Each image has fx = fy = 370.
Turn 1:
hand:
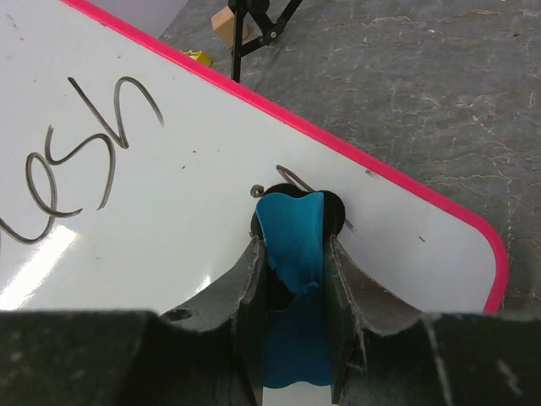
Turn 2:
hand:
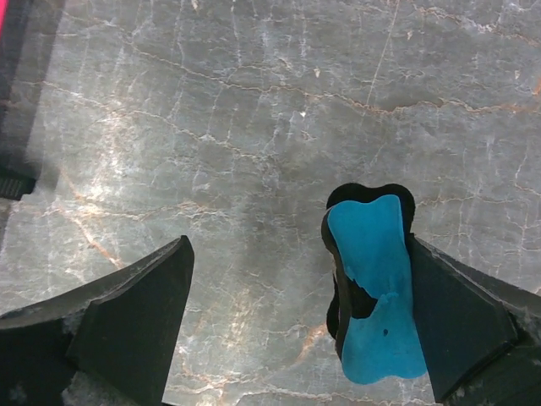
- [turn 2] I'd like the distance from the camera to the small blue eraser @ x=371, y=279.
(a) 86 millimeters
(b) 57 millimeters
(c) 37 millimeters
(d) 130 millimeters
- d
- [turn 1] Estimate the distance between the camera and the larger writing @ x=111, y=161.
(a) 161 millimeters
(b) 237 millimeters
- a
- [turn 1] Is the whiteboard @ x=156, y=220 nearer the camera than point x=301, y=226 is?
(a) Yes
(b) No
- b
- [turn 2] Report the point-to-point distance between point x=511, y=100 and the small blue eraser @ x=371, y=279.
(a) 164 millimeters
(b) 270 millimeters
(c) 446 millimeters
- a
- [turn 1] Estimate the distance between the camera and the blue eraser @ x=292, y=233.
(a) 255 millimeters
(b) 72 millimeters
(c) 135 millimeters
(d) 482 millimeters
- c
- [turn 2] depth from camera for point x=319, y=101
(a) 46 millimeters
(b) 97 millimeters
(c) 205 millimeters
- c
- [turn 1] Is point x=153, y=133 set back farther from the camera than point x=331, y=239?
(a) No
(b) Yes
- b
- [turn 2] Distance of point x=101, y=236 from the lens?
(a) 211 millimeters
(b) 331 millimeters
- a
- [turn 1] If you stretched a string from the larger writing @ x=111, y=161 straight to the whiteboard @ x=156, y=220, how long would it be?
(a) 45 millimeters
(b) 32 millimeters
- b
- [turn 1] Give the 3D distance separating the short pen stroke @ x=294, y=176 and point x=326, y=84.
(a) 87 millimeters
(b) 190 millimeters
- b
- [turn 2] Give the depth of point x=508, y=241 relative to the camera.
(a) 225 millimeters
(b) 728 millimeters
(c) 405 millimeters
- a
